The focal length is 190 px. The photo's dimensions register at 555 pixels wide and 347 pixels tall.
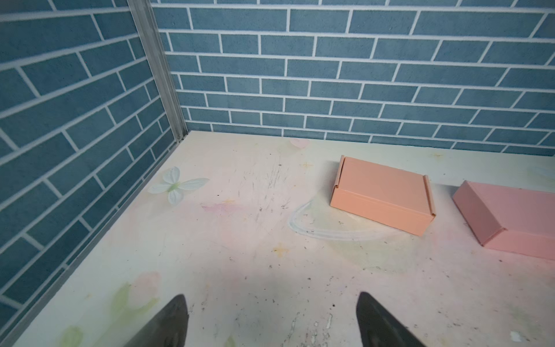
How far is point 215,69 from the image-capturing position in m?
0.50

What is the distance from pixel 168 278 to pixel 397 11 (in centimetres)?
60.2

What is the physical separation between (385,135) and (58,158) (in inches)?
27.84

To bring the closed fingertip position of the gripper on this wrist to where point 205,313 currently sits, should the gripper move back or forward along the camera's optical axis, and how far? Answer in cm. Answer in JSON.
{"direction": "forward", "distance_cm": 15.0}

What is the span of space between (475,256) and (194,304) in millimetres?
419

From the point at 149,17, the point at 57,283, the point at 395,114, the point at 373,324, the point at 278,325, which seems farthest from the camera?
the point at 395,114

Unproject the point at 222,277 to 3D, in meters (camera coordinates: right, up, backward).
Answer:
(-0.067, -0.116, -0.275)

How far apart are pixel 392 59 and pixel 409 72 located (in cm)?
5.2

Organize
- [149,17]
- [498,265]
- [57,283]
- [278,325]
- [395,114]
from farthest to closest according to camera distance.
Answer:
1. [395,114]
2. [149,17]
3. [57,283]
4. [498,265]
5. [278,325]

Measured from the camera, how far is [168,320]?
76 mm

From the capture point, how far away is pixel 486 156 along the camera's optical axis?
1.595ft

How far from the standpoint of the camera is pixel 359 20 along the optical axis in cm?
39.9

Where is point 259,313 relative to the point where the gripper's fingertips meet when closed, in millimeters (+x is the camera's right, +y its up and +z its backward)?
(-12, -94, -150)

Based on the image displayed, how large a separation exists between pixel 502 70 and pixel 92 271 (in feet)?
2.76

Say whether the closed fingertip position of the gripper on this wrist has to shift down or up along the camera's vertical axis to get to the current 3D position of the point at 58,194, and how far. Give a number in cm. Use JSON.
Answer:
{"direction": "up", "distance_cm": 4.5}

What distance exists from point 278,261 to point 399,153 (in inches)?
16.39

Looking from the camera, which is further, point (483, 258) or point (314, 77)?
point (314, 77)

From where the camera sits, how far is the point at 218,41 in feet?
1.51

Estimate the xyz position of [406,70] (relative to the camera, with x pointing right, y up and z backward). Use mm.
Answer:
(309, 252, -440)

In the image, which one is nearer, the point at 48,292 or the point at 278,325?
the point at 278,325

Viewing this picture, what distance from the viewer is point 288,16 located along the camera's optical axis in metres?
0.41

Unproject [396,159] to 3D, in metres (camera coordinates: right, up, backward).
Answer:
(0.308, 0.069, -0.475)

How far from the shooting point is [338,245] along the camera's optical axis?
309mm

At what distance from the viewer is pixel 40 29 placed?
276 mm

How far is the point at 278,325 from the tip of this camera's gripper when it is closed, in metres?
0.17

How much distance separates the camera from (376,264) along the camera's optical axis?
0.944 feet
